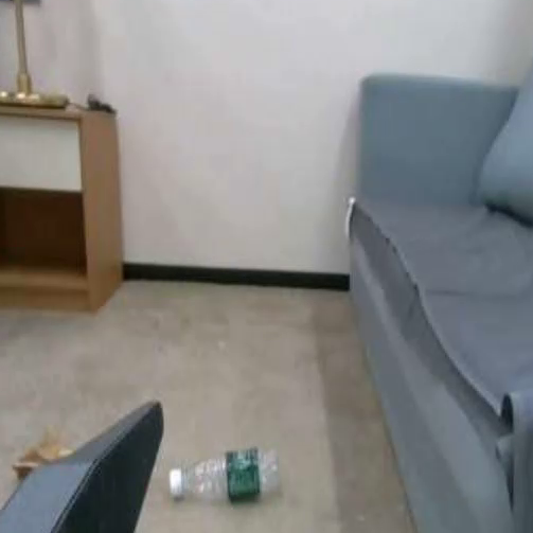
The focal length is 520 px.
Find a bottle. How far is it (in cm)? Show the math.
Pixel: (236, 477)
Endpoints: (170, 486), (277, 471)
Size in the image = √((277 − 170)² + (486 − 471)²) = 108 px
True size ≈ 17.7 cm
Distance from the camera = focal length × true size ÷ size in the image = 520 × 17.7 ÷ 108 = 85.2 cm
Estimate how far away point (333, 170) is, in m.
1.860
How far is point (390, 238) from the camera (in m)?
1.028
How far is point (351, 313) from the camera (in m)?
1.753
